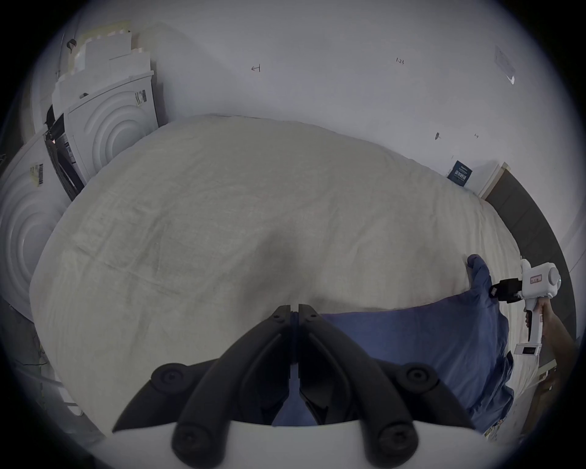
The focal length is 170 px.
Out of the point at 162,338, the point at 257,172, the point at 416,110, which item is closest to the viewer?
the point at 162,338

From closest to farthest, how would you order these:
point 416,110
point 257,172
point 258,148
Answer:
point 257,172 → point 258,148 → point 416,110

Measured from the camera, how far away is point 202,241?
0.808ft

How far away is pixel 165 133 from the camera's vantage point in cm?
52.2

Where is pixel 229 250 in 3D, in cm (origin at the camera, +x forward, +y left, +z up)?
(24.5, 9.4, -2.2)

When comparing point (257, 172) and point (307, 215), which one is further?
point (257, 172)

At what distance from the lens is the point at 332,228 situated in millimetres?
298

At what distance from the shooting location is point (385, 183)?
17.36 inches

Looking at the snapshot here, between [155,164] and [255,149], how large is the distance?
0.991 feet

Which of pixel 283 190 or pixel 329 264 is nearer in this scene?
pixel 329 264

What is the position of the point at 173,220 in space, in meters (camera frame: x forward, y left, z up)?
(0.262, 0.213, 0.026)

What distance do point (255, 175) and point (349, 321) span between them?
336 mm

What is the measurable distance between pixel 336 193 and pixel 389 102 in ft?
2.253

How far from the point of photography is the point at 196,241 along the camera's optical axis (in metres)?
0.246

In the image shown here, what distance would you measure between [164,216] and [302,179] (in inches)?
11.77

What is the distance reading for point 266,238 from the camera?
0.874 ft

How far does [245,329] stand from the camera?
18.2 cm

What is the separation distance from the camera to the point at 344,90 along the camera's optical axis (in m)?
0.596

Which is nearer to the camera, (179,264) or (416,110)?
(179,264)

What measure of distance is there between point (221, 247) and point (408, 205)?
445 mm

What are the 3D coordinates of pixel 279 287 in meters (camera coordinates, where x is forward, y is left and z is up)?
(0.222, 0.018, -0.069)

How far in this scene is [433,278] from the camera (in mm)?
256

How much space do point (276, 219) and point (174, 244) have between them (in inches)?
6.95
